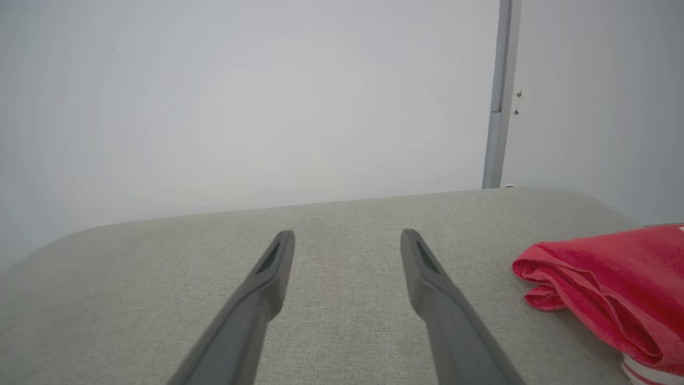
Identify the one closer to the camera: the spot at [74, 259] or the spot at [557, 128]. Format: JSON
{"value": "spot at [74, 259]"}

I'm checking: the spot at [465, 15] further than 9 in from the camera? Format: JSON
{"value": true}

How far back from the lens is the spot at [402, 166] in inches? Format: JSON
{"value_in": 24.2}

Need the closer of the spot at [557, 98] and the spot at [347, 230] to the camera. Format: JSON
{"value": "spot at [347, 230]"}

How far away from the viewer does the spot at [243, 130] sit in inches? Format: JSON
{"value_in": 22.2}

